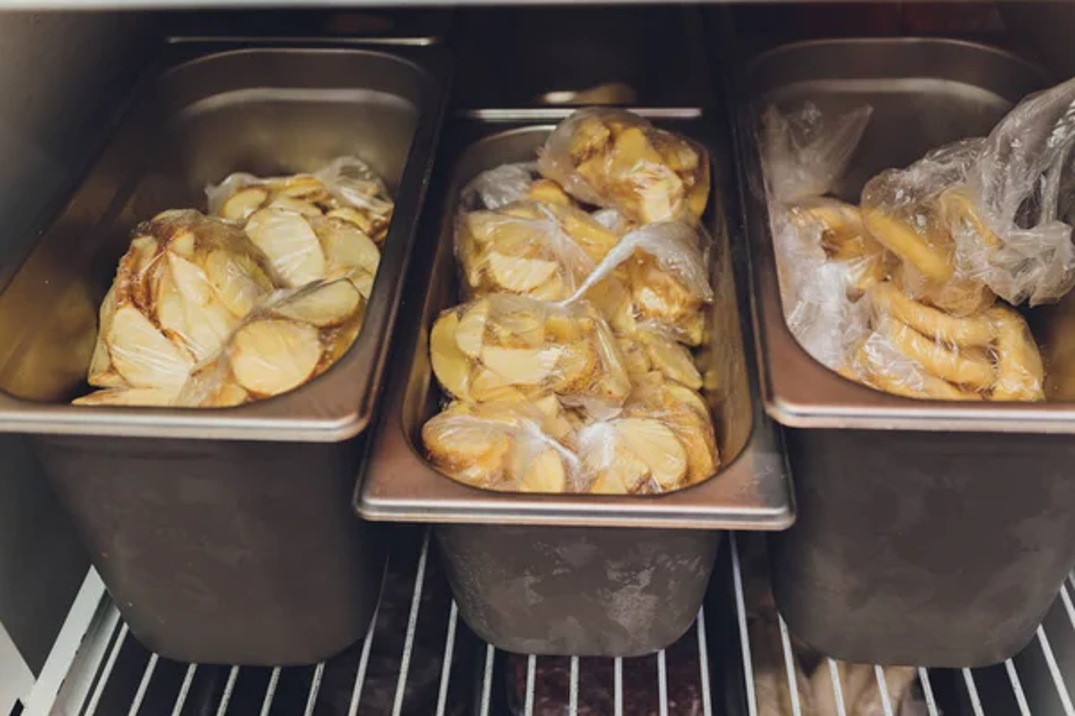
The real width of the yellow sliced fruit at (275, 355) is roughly 1.6 inches.
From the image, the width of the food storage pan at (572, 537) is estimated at 7.4 inches.
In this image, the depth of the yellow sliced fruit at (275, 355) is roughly 28.3 inches.
